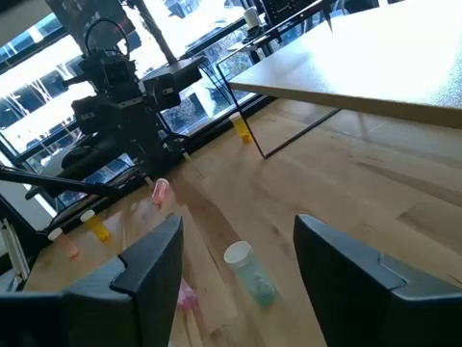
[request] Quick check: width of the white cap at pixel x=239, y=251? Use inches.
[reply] 1.0 in.
